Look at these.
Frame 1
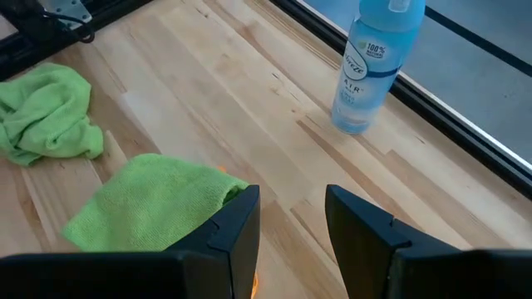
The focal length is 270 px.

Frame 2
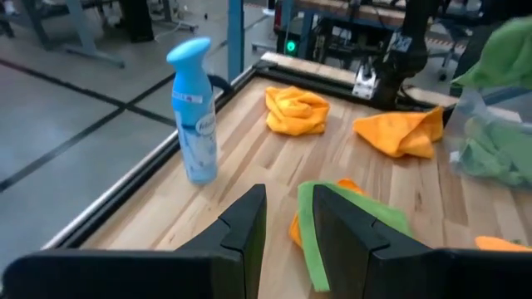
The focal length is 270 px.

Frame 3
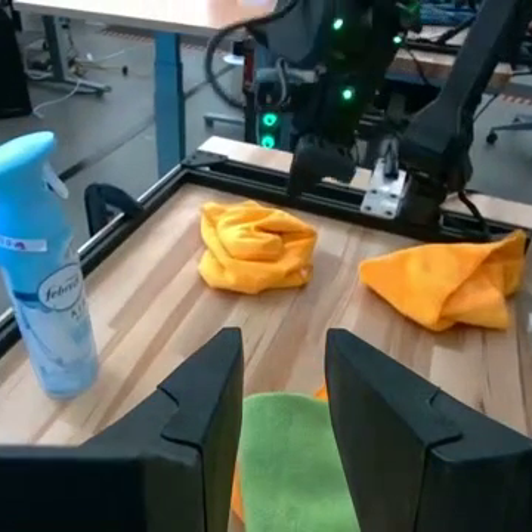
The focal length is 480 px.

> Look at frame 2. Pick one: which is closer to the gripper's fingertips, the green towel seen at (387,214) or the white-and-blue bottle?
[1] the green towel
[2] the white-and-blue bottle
[2] the white-and-blue bottle
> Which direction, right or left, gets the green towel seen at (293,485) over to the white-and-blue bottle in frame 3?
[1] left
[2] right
[1] left
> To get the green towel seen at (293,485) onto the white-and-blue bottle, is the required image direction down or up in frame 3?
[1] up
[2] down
[1] up
